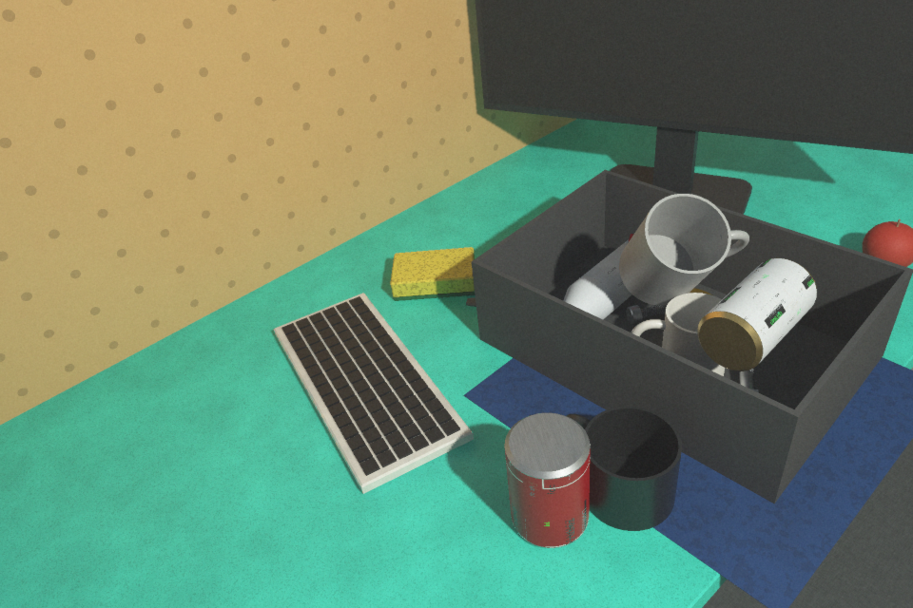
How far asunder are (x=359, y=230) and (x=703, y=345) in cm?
59.3

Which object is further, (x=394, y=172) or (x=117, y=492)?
(x=394, y=172)

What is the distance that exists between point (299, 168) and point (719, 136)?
2.384 ft

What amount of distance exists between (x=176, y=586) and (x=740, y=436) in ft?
1.786

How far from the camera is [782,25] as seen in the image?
35.09 inches

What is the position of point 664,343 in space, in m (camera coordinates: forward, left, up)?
(0.792, -0.226, -0.043)

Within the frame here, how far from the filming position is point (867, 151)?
1.169 meters

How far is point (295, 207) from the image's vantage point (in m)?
1.033

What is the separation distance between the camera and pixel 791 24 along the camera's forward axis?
0.886m

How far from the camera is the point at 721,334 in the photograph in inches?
27.16

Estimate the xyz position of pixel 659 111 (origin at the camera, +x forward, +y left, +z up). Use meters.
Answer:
(1.027, -0.287, 0.272)

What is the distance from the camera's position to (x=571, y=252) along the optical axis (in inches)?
38.42

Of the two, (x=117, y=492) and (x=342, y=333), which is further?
(x=342, y=333)

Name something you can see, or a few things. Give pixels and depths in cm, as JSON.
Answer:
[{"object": "can", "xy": [757, 314], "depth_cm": 67.5}, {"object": "keyboard", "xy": [370, 391], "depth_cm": 83.4}]

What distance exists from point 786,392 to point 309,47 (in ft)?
2.339

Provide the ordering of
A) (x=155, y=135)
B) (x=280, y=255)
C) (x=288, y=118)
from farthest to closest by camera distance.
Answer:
(x=280, y=255)
(x=288, y=118)
(x=155, y=135)

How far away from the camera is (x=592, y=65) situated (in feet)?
3.381

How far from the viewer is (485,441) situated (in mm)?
782
